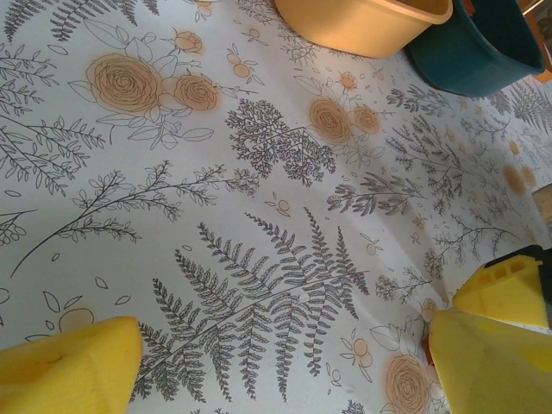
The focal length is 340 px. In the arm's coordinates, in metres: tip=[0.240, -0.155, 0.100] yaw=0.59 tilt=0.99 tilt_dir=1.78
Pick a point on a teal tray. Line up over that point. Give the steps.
Teal tray: at (474, 57)
Going straight down, the gripper lands at: (198, 345)
Gap right in the picture ≈ 0.217 m
Gap up in the picture ≈ 0.247 m
Picture right, in the arm's axes = (cos(yaw), sin(yaw)) = (cos(0.59), sin(0.59)) = (0.831, 0.556)
Picture up, in the arm's axes = (-sin(yaw), cos(yaw)) = (-0.556, 0.831)
Move = gap right × picture right + gap up × picture up = 0.217 × (0.831, 0.556) + 0.247 × (-0.556, 0.831) = (0.043, 0.326) m
Goal = tip + move = (0.240, -0.155) + (0.043, 0.326) = (0.283, 0.171) m
Distance to move = √(0.043² + 0.326²) = 0.329 m
Lined up before the move (within 0.02 m)? 0.329 ≥ 0.02, so no
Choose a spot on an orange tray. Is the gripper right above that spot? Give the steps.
Orange tray: at (363, 27)
Going straight down, the gripper lands at: (198, 345)
Gap right in the picture ≈ 0.096 m
Gap up in the picture ≈ 0.232 m
Picture right, in the arm's axes = (cos(yaw), sin(yaw)) = (cos(0.59), sin(0.59)) = (0.831, 0.556)
Picture up, in the arm's axes = (-sin(yaw), cos(yaw)) = (-0.556, 0.831)
Move = gap right × picture right + gap up × picture up = 0.096 × (0.831, 0.556) + 0.232 × (-0.556, 0.831) = (-0.049, 0.246) m
Goal = tip + move = (0.240, -0.155) + (-0.049, 0.246) = (0.191, 0.091) m
Distance to move = √((-0.049)² + 0.246²) = 0.251 m
Lined up (within 0.02 m)? 0.251 ≥ 0.02, so no
